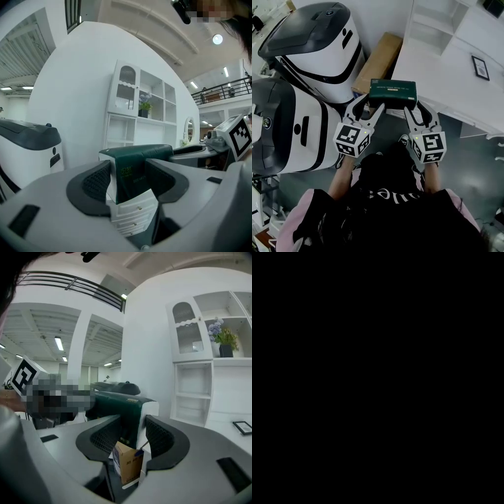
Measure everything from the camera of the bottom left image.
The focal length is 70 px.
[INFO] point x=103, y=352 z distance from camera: 3.6 meters
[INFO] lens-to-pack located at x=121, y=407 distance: 0.1 meters
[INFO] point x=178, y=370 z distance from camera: 0.5 meters
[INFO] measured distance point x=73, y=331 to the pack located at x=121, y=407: 2.8 meters
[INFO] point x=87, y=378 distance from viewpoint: 5.9 meters
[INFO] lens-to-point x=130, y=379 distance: 1.3 meters
